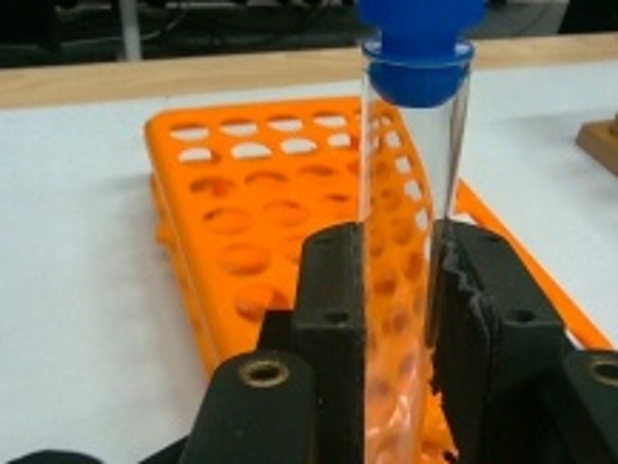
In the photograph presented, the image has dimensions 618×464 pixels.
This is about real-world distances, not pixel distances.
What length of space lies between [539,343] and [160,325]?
0.202 m

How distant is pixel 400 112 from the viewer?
0.224ft

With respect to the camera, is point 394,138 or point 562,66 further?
point 562,66

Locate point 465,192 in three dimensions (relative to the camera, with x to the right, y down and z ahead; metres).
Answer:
(0.068, -0.017, 0.264)

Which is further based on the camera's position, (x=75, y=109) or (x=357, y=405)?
(x=75, y=109)

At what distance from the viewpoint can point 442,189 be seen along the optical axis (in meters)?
0.074

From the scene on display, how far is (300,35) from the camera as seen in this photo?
2.106 meters

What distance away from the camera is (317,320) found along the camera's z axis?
76 mm

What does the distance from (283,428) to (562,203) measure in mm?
327

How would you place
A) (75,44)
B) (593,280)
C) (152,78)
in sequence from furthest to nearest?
1. (75,44)
2. (152,78)
3. (593,280)

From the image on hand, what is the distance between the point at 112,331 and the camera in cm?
24.8

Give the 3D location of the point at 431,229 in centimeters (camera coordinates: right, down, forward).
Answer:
(1.5, 0.0, 7.7)

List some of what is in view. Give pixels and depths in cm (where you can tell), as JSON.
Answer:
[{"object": "clear test tube", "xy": [408, 186]}, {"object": "orange rack", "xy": [257, 186], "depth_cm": 25.7}, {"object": "blue cap", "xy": [422, 1], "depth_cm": 6.2}]

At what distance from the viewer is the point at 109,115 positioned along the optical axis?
378 mm

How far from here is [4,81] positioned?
1.436ft

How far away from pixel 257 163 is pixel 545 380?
0.204 meters

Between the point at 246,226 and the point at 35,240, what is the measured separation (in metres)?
0.113

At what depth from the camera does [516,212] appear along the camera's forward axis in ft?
1.113
